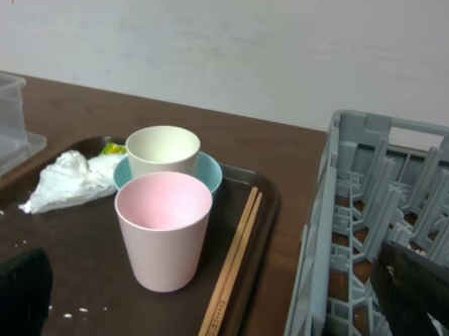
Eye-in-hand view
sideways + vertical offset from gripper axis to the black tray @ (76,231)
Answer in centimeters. Left: 13.7 centimeters, down: 14.4 centimeters.
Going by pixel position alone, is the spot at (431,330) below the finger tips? Yes.
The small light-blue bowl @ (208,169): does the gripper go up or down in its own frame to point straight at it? Down.
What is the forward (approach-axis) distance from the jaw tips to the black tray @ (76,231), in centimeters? Approx. 20.2 centimeters.
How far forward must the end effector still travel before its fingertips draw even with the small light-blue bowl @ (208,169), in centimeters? Approx. 26.5 centimeters.
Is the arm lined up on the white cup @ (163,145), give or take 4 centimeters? No.
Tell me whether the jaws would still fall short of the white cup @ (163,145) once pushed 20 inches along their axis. No.
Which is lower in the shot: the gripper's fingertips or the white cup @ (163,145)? The gripper's fingertips.
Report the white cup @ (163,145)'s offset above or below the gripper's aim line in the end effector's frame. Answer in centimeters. Down: 7.0 centimeters.
